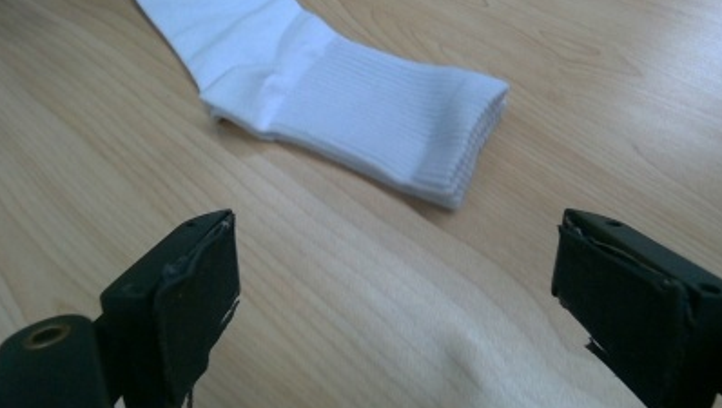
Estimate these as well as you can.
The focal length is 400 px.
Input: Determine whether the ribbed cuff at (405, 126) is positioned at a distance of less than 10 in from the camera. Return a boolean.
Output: True
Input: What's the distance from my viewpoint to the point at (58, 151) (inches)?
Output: About 8.4 in
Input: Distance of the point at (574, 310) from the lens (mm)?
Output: About 89 mm
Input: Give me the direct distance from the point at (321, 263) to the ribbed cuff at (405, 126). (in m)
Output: About 0.079 m
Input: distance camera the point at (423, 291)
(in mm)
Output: About 167 mm
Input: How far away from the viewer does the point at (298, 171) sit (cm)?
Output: About 19.9 cm
